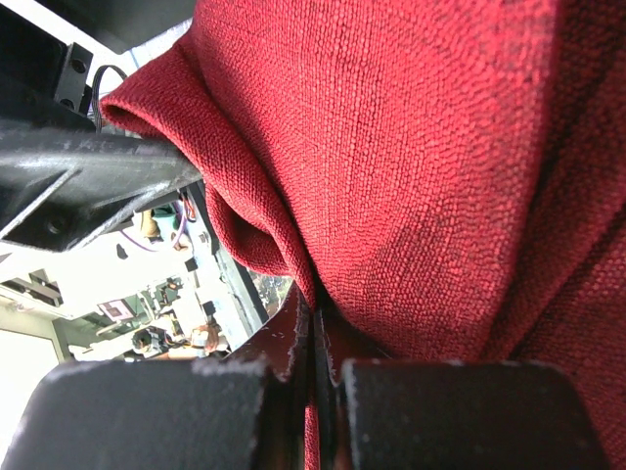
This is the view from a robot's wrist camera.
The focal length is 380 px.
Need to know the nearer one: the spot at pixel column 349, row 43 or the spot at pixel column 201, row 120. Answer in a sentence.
The spot at pixel column 349, row 43 is closest.

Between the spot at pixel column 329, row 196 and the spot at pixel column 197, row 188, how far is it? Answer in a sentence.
That's roughly 33.3 centimeters.

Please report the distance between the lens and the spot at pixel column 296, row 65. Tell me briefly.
Roughly 8.2 centimeters from the viewpoint.

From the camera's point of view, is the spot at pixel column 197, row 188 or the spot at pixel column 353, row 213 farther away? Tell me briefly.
Looks like the spot at pixel column 197, row 188.

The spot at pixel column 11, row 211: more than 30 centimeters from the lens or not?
No.

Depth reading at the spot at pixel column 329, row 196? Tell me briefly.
9.0 centimeters.

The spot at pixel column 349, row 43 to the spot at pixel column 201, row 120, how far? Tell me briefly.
Somewhere around 5.7 centimeters.

